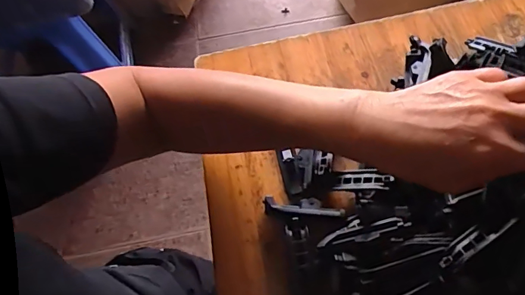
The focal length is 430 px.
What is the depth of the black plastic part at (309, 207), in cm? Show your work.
Endpoints: (263, 203), (345, 215)
Real size ≈ 7.1 cm
Size in pixels = sqrt((345 - 263)^2 + (215 - 203)^2) = 83 px
Distance from the camera = focal length * real size / size in pixels = 430 * 7.1 / 83 = 36.8 cm
